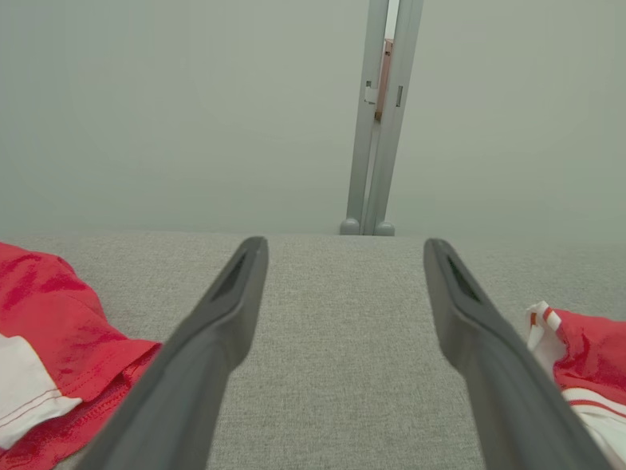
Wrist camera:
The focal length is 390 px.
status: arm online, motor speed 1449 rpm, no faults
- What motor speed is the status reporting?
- 1449 rpm
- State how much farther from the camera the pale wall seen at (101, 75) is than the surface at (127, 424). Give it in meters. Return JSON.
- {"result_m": 0.557}
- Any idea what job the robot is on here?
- Probably handling or folding the red and white cloth items, though nothing is gripped yet.
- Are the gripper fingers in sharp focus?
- No, they're a bit blurred, especially toward the near end.
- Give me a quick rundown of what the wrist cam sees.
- Two grey gripper fingers reach in over a grey, fabric-textured surface. Red and white cloth items sit at the left and right edges, with the middle of the surface clear. Behind is a pale wall with a metal upright in front of it or set into it.
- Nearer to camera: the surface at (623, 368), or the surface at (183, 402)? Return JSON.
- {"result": "surface at (183, 402)"}
